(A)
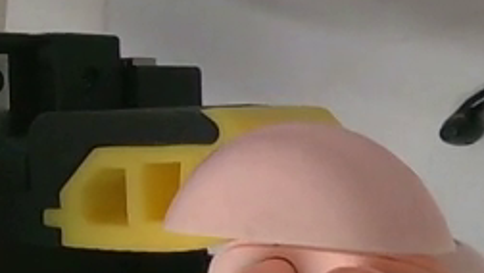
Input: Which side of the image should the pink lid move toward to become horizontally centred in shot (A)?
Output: Left
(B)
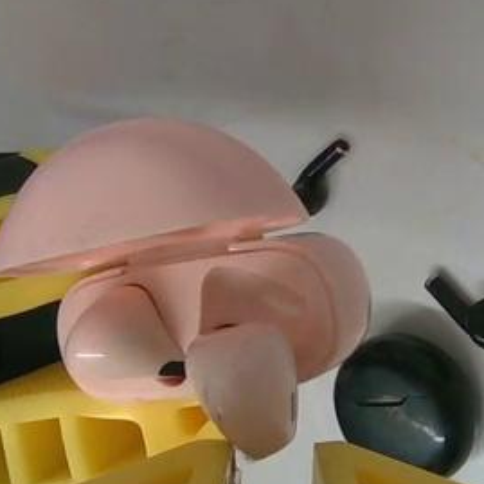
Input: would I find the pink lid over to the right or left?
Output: Left
